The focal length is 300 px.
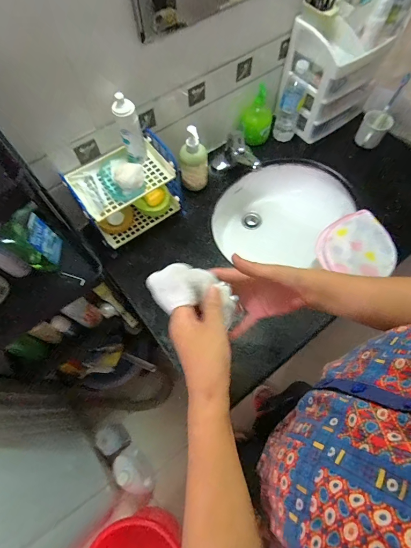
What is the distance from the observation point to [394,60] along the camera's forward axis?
2.419 ft

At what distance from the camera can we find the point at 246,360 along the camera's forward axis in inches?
27.38

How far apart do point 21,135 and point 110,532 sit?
110.3cm

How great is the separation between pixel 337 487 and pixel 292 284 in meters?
0.233

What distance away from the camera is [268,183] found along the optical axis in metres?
0.982

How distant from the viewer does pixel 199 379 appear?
0.304 metres

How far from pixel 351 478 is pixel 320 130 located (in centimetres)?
96.3

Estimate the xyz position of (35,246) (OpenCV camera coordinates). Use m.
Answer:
(-0.322, -0.051, 0.566)

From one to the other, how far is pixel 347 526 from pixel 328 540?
0.016 m

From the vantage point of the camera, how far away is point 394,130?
35.48 inches

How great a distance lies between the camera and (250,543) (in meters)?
0.267

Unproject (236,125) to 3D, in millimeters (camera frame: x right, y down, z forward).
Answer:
(94, -450, 909)

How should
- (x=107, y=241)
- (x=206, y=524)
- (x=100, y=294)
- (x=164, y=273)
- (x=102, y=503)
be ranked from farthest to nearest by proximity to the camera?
(x=102, y=503), (x=100, y=294), (x=107, y=241), (x=164, y=273), (x=206, y=524)

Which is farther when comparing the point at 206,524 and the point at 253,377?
the point at 253,377

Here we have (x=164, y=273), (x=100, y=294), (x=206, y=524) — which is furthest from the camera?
(x=100, y=294)

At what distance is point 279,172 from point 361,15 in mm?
407

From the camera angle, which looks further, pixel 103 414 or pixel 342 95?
pixel 103 414

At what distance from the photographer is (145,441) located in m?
1.254

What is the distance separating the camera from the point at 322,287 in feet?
1.355

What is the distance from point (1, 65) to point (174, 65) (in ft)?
1.524

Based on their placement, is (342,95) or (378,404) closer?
(378,404)

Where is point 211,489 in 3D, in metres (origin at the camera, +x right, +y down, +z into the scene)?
(0.005, 0.193, 0.269)

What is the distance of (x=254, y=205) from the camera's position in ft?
3.285
